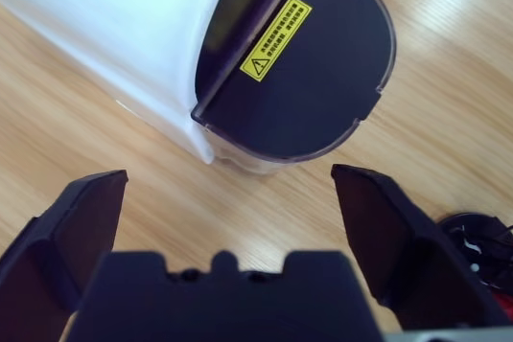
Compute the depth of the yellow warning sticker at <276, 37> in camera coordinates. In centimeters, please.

about 14.0 centimeters

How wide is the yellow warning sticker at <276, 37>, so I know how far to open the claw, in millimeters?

about 12 millimeters

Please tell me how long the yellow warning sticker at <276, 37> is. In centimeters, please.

about 4.5 centimeters

